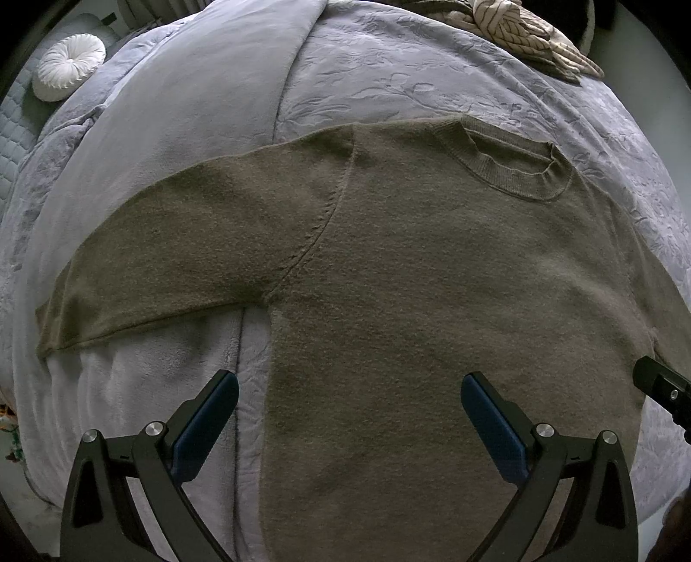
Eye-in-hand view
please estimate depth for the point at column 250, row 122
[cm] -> 23.7 cm.
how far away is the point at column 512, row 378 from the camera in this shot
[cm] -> 16.7 cm.
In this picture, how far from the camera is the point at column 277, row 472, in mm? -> 157 mm.
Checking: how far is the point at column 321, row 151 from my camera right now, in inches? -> 8.7 in.
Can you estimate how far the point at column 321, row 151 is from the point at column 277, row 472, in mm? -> 268 mm.
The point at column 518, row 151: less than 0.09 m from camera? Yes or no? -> No.
